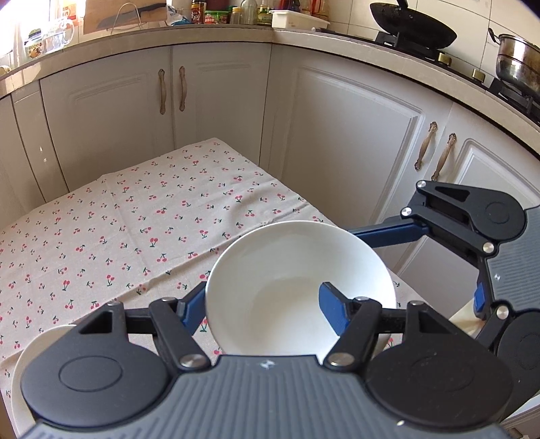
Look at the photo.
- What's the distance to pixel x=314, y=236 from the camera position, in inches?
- Depth: 6.9 inches.
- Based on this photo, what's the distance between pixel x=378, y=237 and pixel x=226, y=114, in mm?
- roughly 800 millimetres
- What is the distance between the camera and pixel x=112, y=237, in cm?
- It's about 32.6 centimetres away.
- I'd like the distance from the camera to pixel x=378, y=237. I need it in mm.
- 155 millimetres, roughly.
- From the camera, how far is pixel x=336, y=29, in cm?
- It's 93.0 centimetres away.
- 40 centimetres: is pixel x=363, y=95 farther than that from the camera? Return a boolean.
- true
